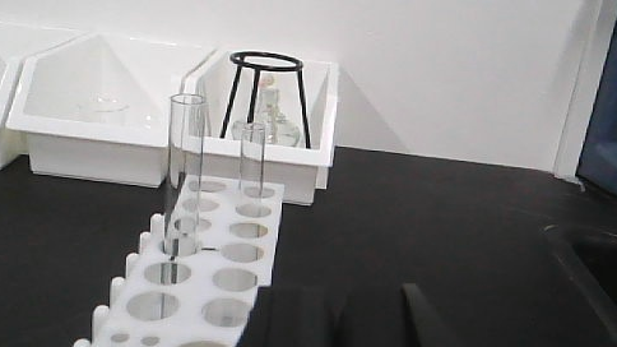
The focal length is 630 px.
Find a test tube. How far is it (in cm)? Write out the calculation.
Pixel: (188, 107)
Endpoints: (179, 256), (188, 95)
Apparent span = sqrt((188 - 179)^2 + (256 - 95)^2) = 161 px
Actual span ≈ 8.5 cm
Distance from the camera = focal length * actual span / apparent span = 630 * 8.5 / 161 = 33.3 cm
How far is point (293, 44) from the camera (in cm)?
80.7
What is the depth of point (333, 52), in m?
0.811
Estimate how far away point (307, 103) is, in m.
0.811
